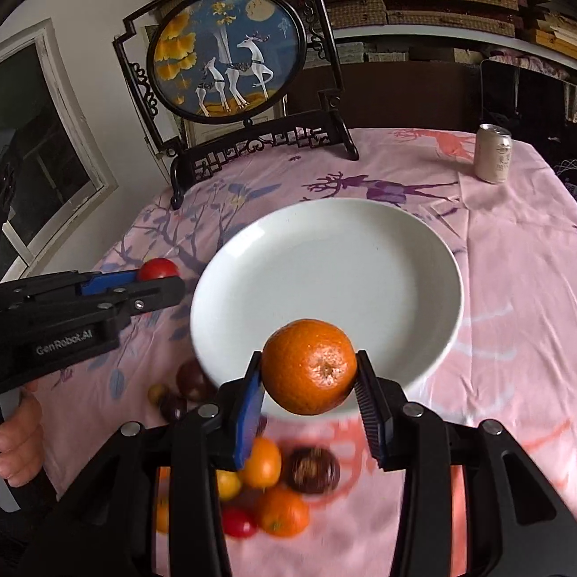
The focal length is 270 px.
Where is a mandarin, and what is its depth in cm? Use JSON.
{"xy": [309, 363], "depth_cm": 10.1}
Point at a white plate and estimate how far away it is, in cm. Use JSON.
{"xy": [356, 265], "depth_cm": 28.2}
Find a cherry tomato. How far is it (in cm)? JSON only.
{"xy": [156, 267], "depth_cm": 15.4}
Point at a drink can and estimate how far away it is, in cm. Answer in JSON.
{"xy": [494, 141], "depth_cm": 29.8}
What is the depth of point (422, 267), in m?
0.252
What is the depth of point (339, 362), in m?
0.105
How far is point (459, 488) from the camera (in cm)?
13.2
